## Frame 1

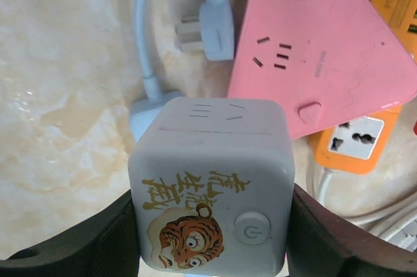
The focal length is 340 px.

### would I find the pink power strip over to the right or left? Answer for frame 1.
right

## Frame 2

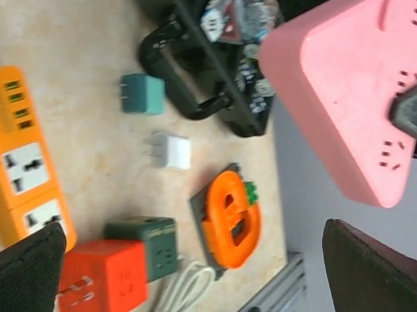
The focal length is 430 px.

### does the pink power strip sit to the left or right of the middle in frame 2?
right

